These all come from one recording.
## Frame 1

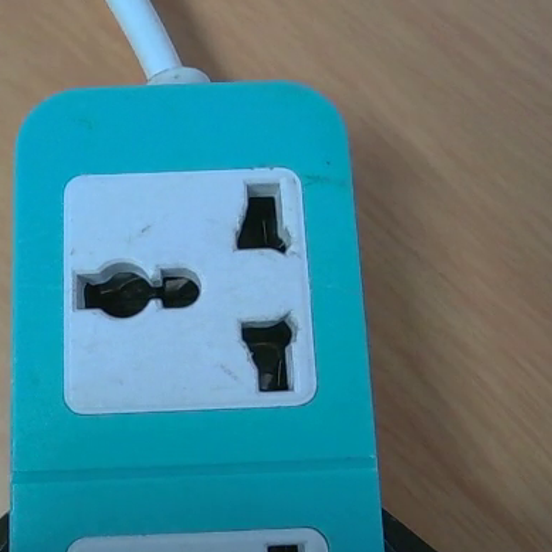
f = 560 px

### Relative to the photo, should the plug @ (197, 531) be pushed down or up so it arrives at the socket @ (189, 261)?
Up.

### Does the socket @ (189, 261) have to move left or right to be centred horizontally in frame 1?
Right.

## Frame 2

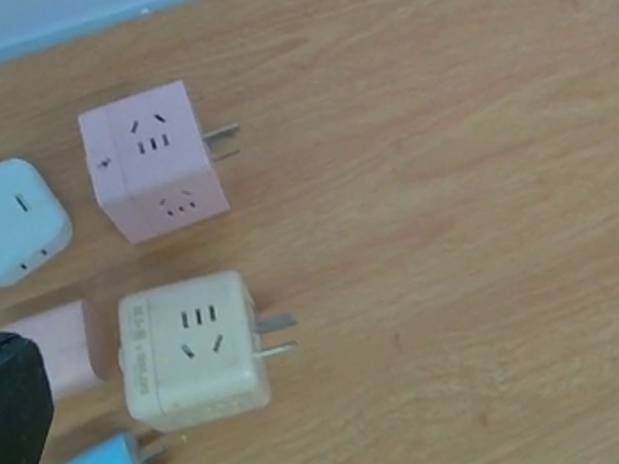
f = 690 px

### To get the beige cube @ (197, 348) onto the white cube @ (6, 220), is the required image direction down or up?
Up.

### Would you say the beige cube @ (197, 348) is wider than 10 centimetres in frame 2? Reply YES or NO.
NO.

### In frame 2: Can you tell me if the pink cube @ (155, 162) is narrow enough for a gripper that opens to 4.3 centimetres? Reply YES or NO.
NO.

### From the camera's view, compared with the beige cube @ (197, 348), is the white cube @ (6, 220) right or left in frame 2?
Left.

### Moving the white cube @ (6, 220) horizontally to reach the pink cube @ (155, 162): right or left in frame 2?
Right.

